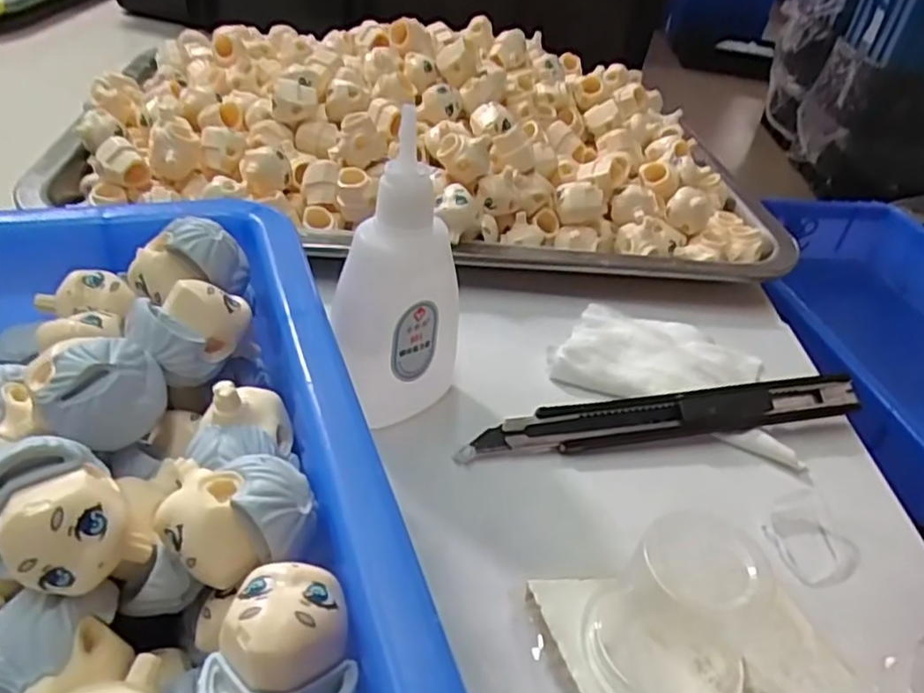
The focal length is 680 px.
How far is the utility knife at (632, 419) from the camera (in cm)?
23.7
